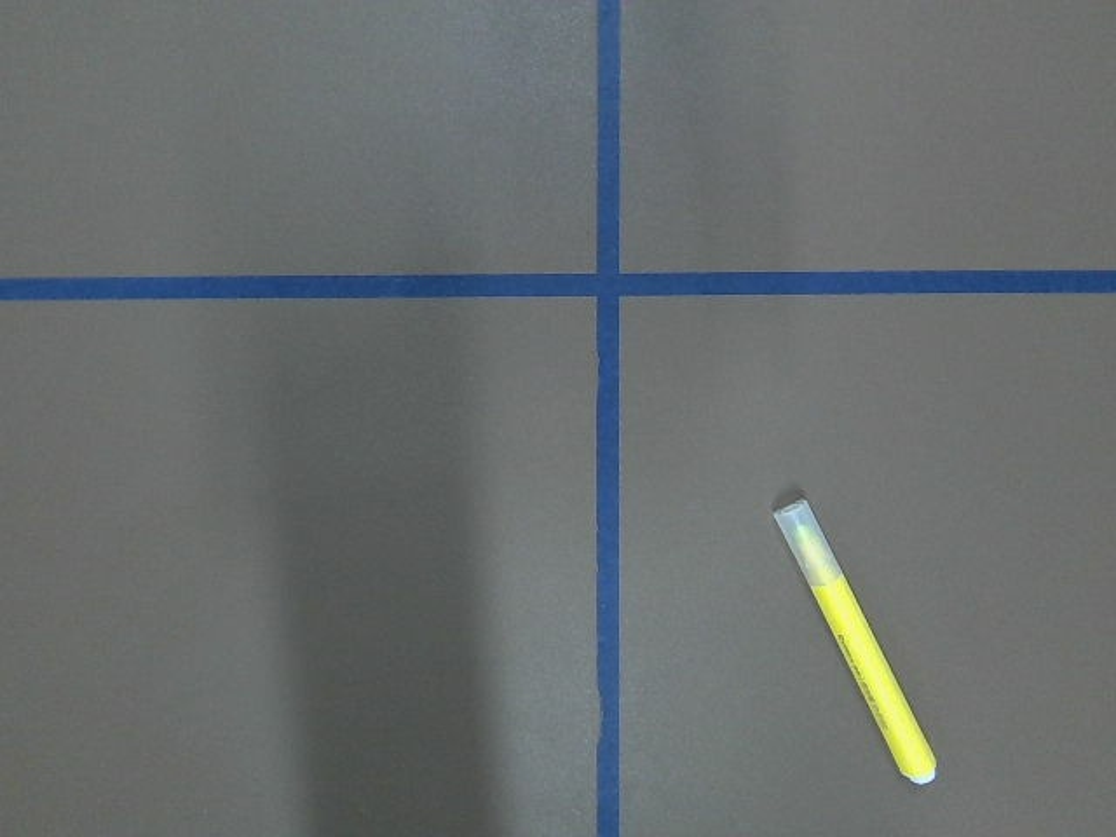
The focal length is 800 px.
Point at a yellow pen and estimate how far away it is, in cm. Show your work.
Pixel: (912, 754)
Opposite edges: (788, 504), (926, 782)
Apparent size = √((926 - 788)² + (782 - 504)²) = 310 px
Actual size ≈ 13.7 cm
Depth = focal length · actual size / apparent size = 800 · 13.7 / 310 = 35.4 cm
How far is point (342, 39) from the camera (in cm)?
35.8
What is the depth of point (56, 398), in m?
0.37
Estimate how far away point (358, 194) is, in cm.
36.0
